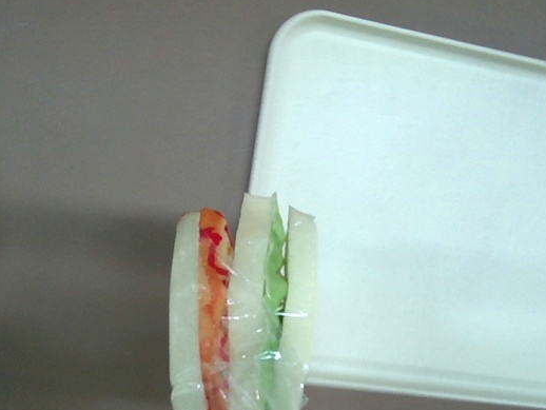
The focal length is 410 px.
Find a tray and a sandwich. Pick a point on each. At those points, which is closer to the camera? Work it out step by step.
Tray: pixel (459, 216), depth ≈ 31.7 cm
Sandwich: pixel (238, 348), depth ≈ 10.8 cm
Depths: 10.8 < 31.7
Closer: sandwich
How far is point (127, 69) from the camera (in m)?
0.283
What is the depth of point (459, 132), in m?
0.309
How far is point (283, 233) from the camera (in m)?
0.126
